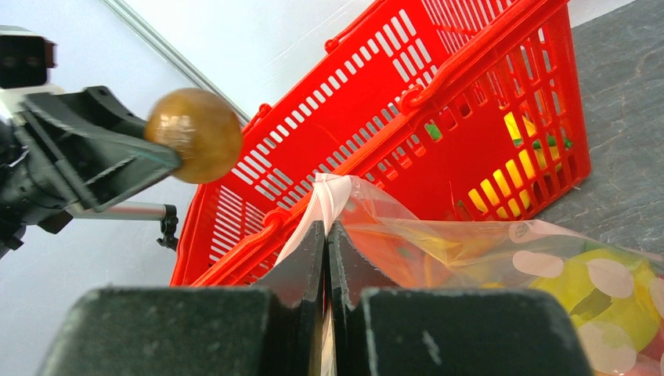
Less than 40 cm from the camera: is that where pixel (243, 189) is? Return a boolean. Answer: False
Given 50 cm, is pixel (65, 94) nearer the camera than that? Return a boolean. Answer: True
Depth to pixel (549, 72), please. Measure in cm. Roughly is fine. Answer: 28
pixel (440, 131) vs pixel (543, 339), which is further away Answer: pixel (440, 131)
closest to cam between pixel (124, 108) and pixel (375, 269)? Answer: pixel (375, 269)
